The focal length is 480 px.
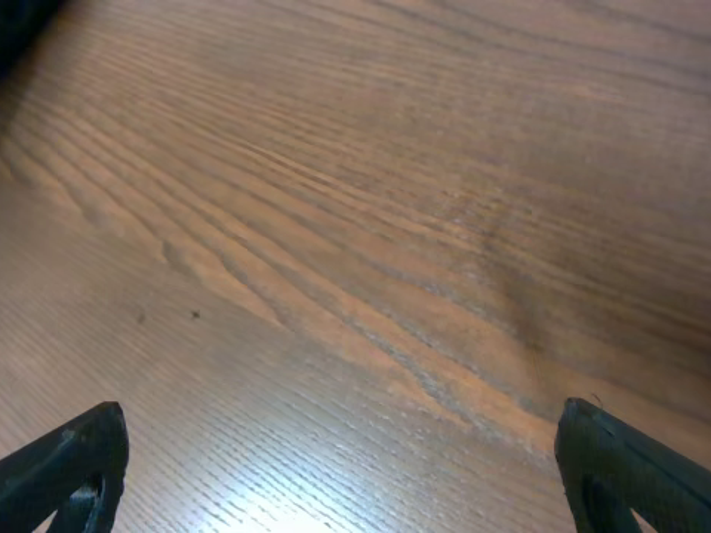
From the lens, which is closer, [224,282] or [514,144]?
[514,144]

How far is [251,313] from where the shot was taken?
27.2cm

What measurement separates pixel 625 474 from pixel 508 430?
0.497ft

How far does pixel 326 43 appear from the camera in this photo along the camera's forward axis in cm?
31.6

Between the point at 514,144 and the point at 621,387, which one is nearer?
the point at 621,387

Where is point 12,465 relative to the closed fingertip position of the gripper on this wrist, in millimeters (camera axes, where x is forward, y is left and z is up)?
(-29, 45, 6)

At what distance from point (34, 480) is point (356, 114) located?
0.860ft

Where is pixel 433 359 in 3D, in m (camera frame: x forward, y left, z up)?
(0.236, -0.038, -0.045)

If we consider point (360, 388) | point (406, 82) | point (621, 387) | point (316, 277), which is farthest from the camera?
point (406, 82)

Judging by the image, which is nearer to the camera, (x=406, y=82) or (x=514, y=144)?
(x=514, y=144)

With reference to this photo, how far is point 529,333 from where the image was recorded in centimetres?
22.8

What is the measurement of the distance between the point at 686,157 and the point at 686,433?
12.6cm

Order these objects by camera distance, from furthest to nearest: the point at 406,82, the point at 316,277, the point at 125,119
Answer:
1. the point at 125,119
2. the point at 406,82
3. the point at 316,277

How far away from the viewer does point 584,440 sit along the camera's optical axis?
0.285ft

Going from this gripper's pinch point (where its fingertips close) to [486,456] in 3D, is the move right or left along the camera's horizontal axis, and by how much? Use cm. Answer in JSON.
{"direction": "right", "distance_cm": 6.2}

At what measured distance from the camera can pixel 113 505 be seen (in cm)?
9.0

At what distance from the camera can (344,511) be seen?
22.6 centimetres

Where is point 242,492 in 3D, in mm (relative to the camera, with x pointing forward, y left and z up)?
(242, 58, -115)

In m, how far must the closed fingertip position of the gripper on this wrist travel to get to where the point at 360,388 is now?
0.15

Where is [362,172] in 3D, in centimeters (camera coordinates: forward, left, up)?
(27.9, -0.4, 5.5)

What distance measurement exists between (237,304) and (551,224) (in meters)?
0.17

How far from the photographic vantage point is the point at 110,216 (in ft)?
1.06

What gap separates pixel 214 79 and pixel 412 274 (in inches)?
8.15

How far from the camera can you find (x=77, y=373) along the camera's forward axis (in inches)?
11.48

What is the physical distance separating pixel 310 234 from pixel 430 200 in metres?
0.07

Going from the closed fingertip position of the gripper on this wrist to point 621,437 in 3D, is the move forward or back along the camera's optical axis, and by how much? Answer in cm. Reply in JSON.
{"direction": "back", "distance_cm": 1.8}

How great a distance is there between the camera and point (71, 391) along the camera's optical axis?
0.947ft
